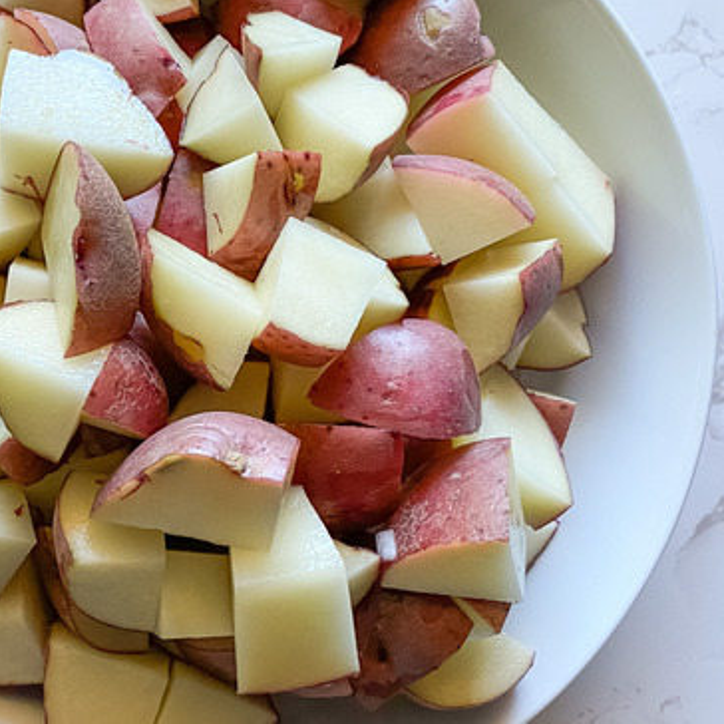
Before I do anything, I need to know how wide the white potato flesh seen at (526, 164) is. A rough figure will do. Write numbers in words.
thirty-one millimetres

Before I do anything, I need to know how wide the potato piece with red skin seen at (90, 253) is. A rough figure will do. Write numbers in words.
twenty-one millimetres

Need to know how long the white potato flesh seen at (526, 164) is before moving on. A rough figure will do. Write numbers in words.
fifty-four millimetres

